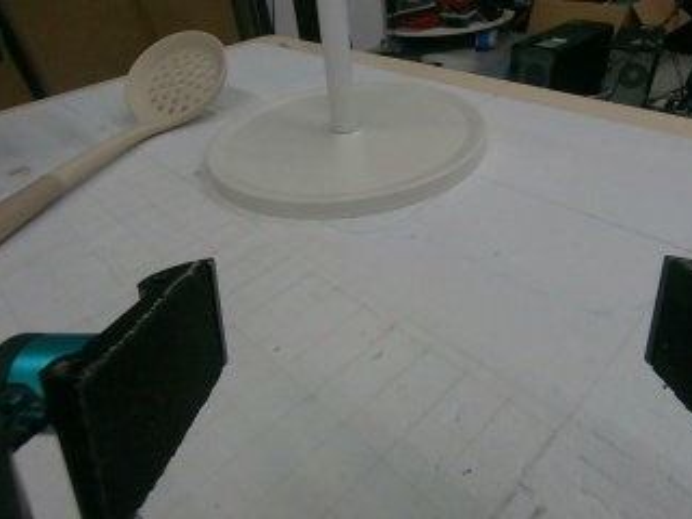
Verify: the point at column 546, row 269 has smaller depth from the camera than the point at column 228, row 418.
No.

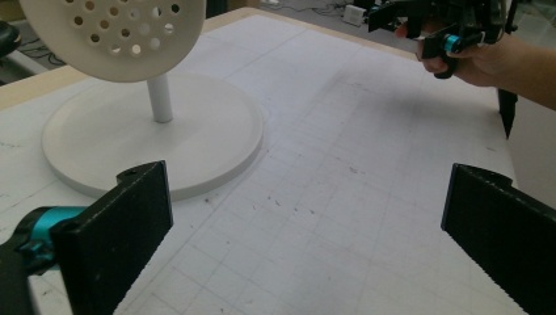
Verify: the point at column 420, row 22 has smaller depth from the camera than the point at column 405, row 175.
No.

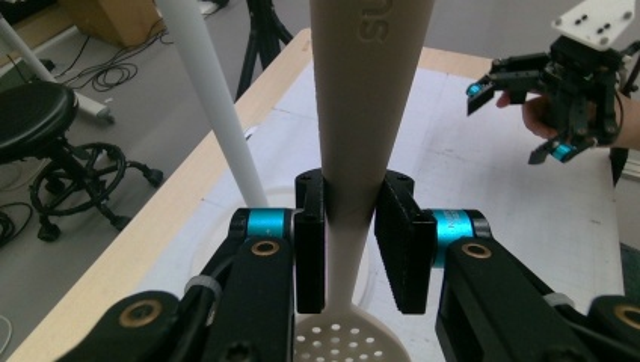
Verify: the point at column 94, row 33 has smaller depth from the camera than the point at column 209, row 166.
No.

